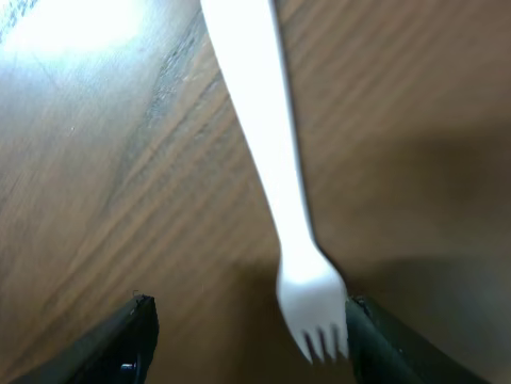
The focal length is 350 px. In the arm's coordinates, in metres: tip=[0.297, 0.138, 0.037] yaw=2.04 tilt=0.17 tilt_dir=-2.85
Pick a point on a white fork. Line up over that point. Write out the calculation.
White fork: pixel (241, 19)
Going straight down, the gripper lands at: (241, 241)
Error right in the image ≈ -0.001 m
Error up in the image ≈ 0.082 m
Image right, in the arm's axes = (cos(yaw), sin(yaw)) = (cos(2.04), sin(2.04)) = (-0.452, 0.892)
Image up, in the arm's axes = (-sin(yaw), cos(yaw)) = (-0.892, -0.452)
Move = error right · image right + error up · image up = -0.001 · (-0.452, 0.892) + 0.082 · (-0.892, -0.452) = (-0.073, -0.038) m
Goal = tip + move = (0.297, 0.138) + (-0.073, -0.038) = (0.224, 0.100) m
Distance to move = √((-0.073)² + (-0.038)²) = 0.082 m
Lined up already (within 0.02 m)? 0.082 ≥ 0.02, so no
